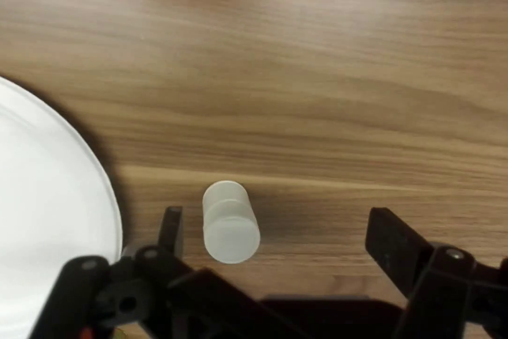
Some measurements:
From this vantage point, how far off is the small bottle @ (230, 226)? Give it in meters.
about 0.193 m
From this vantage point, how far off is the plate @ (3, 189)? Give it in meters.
about 0.238 m
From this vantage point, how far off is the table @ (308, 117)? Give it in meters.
about 0.227 m
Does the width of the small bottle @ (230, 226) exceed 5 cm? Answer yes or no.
no
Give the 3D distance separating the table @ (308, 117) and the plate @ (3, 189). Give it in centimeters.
about 21.3 cm
